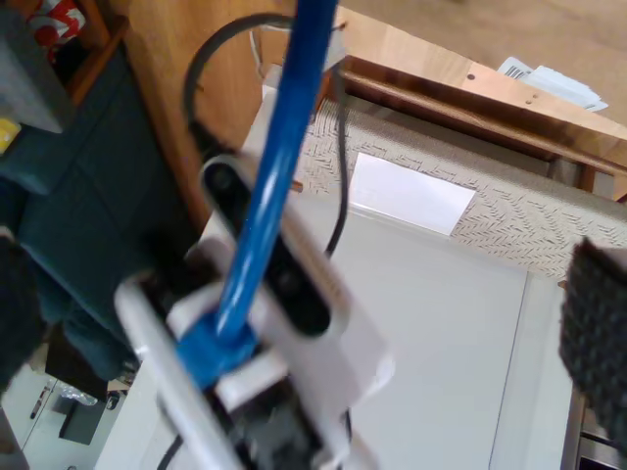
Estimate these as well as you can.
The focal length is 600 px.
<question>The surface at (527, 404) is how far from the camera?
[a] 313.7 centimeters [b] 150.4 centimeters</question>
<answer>b</answer>
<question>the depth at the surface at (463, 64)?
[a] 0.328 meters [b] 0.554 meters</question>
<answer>b</answer>
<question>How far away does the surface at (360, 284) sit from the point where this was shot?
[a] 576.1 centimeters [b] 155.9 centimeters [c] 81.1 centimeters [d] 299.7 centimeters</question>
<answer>b</answer>
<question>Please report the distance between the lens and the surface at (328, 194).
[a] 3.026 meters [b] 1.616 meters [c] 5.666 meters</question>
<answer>b</answer>
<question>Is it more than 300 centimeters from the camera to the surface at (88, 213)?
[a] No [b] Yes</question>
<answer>a</answer>
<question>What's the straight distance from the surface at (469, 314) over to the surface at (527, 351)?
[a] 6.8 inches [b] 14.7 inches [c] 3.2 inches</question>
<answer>a</answer>
